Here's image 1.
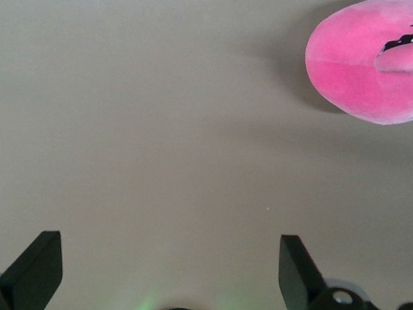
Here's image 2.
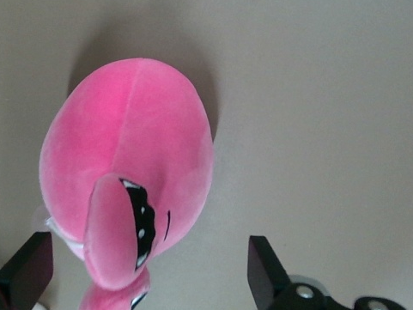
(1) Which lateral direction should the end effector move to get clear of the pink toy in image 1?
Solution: left
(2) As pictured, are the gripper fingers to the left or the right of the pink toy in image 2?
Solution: right
